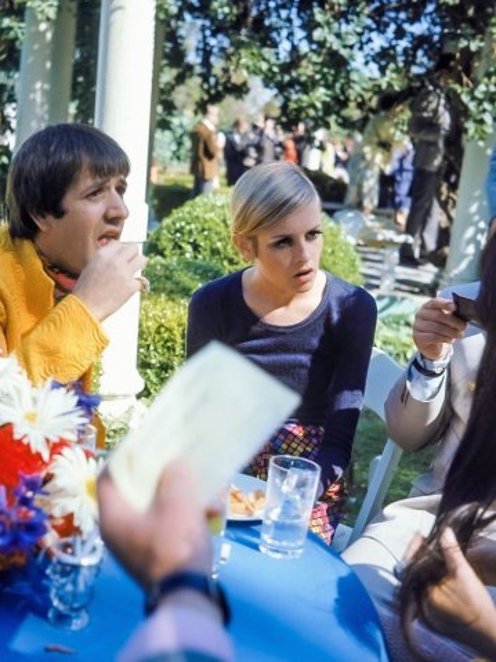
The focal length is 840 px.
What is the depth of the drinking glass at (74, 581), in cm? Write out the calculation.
Edges: (94, 532), (71, 630)
True span ≈ 16.1 cm
Span in pixels = √((94 − 71)² + (630 − 532)²) = 101 px
Distance from the camera = focal length × true span / span in pixels = 840 × 16.1 / 101 = 133.9 cm
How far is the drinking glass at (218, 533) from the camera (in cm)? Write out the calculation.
Edges: (221, 493), (213, 576)
True span ≈ 16.1 cm
Span in pixels = √((221 − 213)² + (576 − 493)²) = 83 px
Distance from the camera = focal length × true span / span in pixels = 840 × 16.1 / 83 = 162.9 cm
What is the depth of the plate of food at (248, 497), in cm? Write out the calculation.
Edges: (245, 474), (245, 522)
True span ≈ 10.8 cm
Span in pixels = 522 − 474 = 48 px
Distance from the camera = focal length × true span / span in pixels = 840 × 10.8 / 48 = 189.0 cm
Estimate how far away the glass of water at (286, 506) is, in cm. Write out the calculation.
Edges: (295, 456), (283, 558)
True span ≈ 21.7 cm
Span in pixels = √((295 − 283)² + (558 − 456)²) = 103 px
Distance from the camera = focal length × true span / span in pixels = 840 × 21.7 / 103 = 177.0 cm
